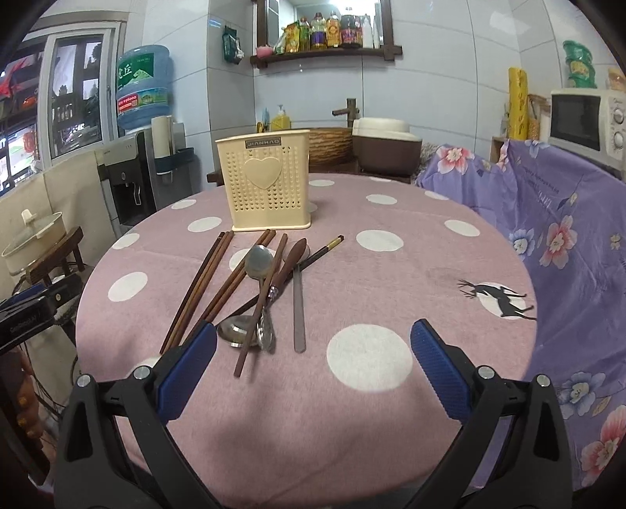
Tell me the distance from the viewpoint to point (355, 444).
Roughly 0.116 metres
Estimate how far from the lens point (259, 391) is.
Roughly 0.154 metres
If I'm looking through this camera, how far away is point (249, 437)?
Roughly 0.121 metres
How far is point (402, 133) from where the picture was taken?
Roughly 0.630 metres
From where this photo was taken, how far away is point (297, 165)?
Roughly 0.337 metres
